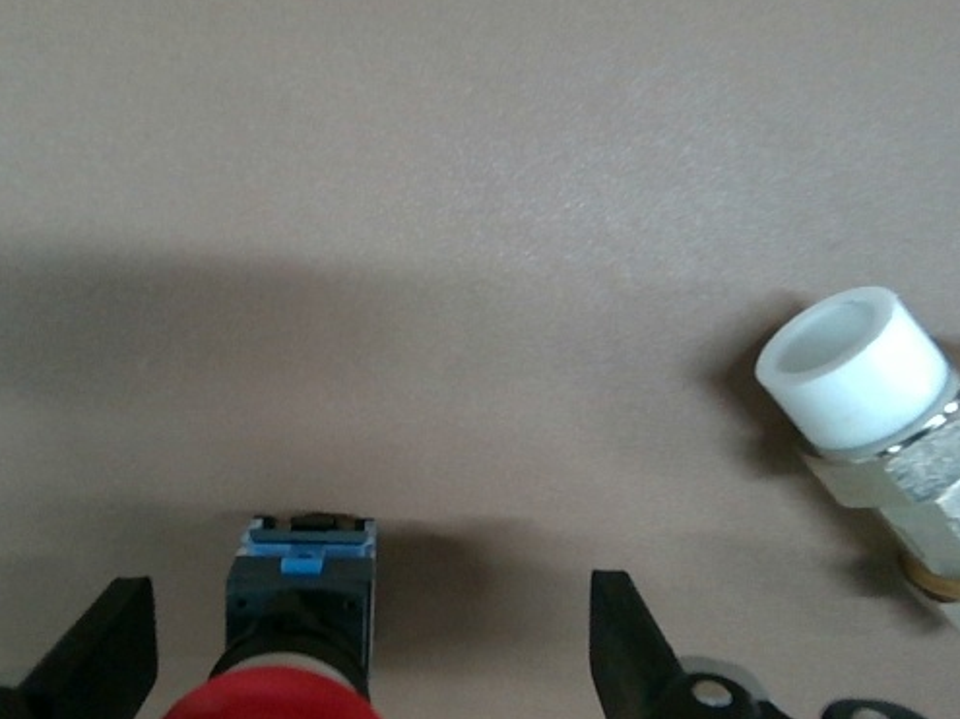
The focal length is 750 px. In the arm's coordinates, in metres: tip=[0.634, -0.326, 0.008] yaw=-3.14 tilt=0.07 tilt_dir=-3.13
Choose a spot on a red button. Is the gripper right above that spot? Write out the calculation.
Red button: pixel (291, 690)
Spot straight below the gripper: (375, 592)
Error right in the picture ≈ -0.012 m
Error up in the picture ≈ 0.010 m, ignoring height (the point only appears below the landing spot because of the viewpoint)
Picture right, in the arm's axes = (cos(yaw), sin(yaw)) = (cos(-3.14), sin(-3.14)) = (-1.000, -0.002)
Picture up, in the arm's axes = (-sin(yaw), cos(yaw)) = (0.002, -1.000)
Move = error right × picture right + error up × picture up = -0.012 × (-1.000, -0.002) + 0.010 × (0.002, -1.000) = (0.012, -0.010) m
New position = tip + move = (0.634, -0.326) + (0.012, -0.010) = (0.646, -0.336) m
Distance to move = √(0.012² + (-0.010)²) = 0.016 m
Lined up (within 0.02 m)? 0.016 < 0.02, so yes
